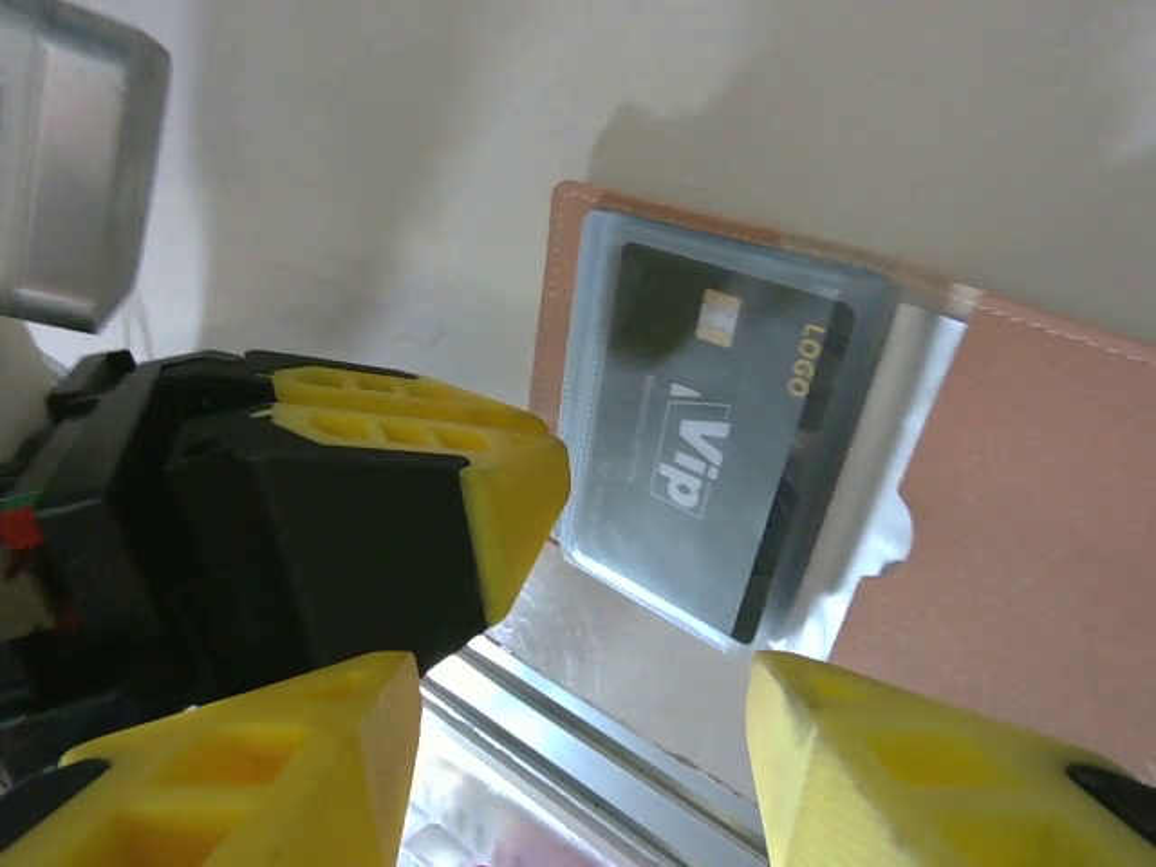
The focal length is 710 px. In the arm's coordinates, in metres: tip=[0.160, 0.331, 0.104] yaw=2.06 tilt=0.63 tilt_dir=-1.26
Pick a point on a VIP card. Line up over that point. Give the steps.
VIP card: at (714, 423)
Spot straight below the gripper: (797, 486)
Gap right in the image ≈ -0.020 m
Gap up in the image ≈ 0.011 m
Image right, in the arm's axes = (cos(yaw), sin(yaw)) = (cos(2.06), sin(2.06)) = (-0.470, 0.883)
Image up, in the arm's axes = (-sin(yaw), cos(yaw)) = (-0.883, -0.470)
Move = gap right × image right + gap up × image up = -0.020 × (-0.470, 0.883) + 0.011 × (-0.883, -0.470) = (0.000, -0.023) m
Target = tip + move = (0.160, 0.331) + (0.000, -0.023) = (0.160, 0.308) m
Distance to move = √(0.000² + (-0.023)²) = 0.023 m
Lined up before the move (within 0.02 m)? 0.023 ≥ 0.02, so no
